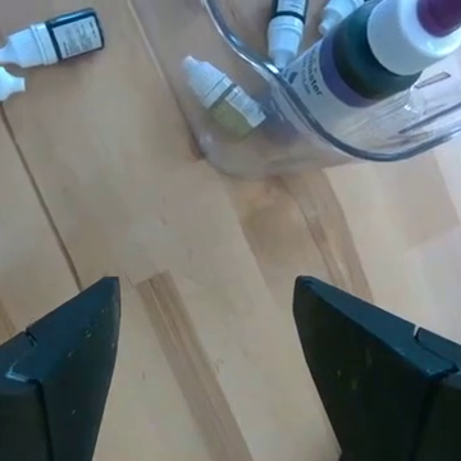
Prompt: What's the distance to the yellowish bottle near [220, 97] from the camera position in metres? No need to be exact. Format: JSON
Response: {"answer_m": 0.20}

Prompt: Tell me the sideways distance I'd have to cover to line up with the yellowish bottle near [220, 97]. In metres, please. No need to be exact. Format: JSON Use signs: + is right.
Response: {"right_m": 0.01}

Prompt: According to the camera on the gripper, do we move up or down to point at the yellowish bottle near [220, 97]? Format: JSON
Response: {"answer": "up"}

